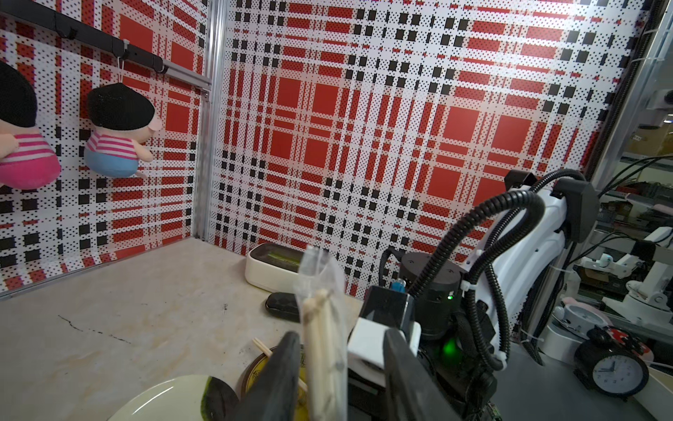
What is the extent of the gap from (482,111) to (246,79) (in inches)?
25.70

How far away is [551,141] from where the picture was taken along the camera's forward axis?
0.547 m

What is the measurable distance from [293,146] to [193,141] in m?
0.316

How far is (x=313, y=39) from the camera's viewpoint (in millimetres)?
644

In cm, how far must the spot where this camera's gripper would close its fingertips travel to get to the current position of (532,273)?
38.1

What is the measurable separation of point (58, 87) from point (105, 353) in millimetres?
450

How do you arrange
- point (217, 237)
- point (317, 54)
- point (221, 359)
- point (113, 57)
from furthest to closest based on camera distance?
point (217, 237) > point (317, 54) > point (113, 57) > point (221, 359)

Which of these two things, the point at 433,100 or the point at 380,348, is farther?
the point at 433,100

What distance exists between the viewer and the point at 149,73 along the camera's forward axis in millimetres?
565

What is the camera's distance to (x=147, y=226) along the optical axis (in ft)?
2.156

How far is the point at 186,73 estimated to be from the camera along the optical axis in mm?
619

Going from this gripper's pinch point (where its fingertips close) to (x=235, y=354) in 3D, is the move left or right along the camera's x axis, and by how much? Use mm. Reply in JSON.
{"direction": "left", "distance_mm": 179}

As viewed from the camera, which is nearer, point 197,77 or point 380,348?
point 380,348

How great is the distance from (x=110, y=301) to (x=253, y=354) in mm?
297

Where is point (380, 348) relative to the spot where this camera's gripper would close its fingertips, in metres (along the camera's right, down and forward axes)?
(0.023, 0.024, 0.039)

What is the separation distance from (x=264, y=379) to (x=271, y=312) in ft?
1.578

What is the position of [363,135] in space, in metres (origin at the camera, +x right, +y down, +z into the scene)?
(0.065, -0.185, 0.649)

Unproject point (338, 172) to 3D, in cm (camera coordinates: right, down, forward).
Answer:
(-0.5, -9.6, 68.3)

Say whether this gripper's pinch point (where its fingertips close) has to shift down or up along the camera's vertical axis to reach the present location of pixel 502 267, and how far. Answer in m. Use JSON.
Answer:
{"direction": "down", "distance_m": 0.022}

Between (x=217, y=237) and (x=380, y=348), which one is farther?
(x=217, y=237)

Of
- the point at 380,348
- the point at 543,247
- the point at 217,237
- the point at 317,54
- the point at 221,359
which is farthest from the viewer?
the point at 217,237

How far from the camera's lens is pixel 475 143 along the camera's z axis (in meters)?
0.585

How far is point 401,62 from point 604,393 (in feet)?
2.710

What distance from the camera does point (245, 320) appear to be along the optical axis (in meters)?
0.479

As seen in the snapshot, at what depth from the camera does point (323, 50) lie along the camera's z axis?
0.641 m

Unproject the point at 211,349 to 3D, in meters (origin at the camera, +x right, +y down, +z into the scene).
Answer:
(-0.220, 0.225, 0.402)

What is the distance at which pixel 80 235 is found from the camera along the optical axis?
530 mm
